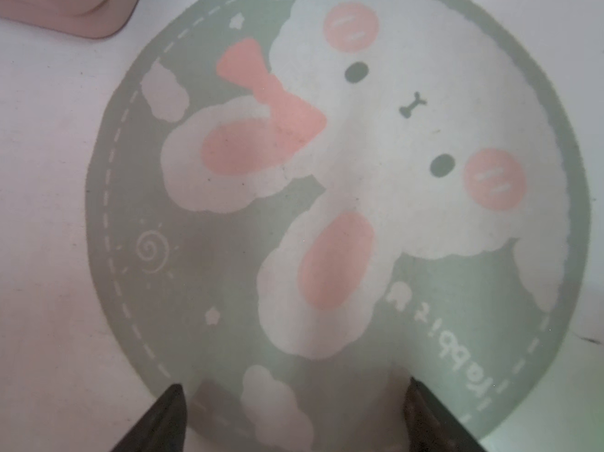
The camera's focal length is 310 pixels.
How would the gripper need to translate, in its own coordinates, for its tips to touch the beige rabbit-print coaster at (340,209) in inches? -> 0.7 inches to the right, 1.8 inches up and 1.4 inches forward.
